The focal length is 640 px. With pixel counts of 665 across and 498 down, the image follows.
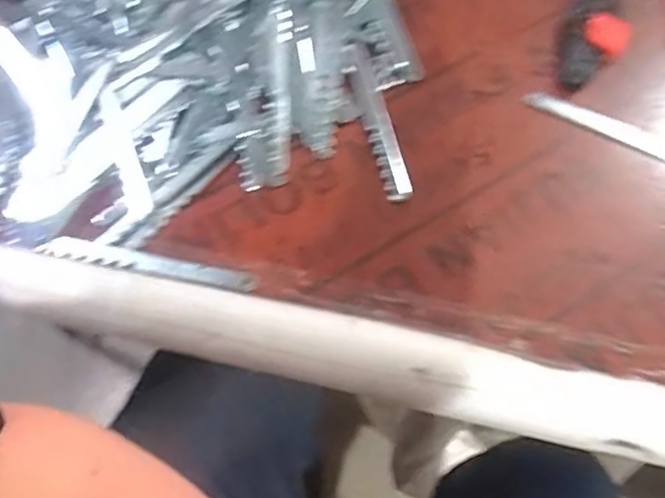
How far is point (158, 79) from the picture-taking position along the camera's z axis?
0.490m

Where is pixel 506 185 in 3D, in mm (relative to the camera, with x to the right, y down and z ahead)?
(131, -48, 477)

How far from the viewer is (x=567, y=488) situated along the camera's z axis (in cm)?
50.1

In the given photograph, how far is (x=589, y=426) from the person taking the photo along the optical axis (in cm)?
39.5

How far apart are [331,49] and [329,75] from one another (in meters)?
0.032

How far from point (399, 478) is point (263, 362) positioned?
1.446 ft

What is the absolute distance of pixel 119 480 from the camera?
24.6cm

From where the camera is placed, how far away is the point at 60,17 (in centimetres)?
51.2

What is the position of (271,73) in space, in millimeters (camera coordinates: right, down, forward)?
(-48, -138, 499)

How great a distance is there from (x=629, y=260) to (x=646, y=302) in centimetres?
3.2

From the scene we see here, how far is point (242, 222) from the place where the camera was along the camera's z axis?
0.464m

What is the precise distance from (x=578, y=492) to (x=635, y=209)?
22.7cm

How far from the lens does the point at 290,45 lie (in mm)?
516

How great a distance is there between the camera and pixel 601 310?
1.405 feet

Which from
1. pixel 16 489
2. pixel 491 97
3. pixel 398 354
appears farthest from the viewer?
pixel 491 97

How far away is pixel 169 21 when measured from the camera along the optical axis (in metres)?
0.506

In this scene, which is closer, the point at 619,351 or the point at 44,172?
the point at 619,351

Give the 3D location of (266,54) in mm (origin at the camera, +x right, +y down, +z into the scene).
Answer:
(-52, -154, 502)

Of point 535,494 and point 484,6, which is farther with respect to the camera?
point 484,6

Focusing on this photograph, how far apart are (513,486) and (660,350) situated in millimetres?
177

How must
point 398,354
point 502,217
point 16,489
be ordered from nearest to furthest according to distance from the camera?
point 16,489 → point 398,354 → point 502,217

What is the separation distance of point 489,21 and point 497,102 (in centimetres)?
8.7

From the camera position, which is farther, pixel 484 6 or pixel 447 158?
pixel 484 6
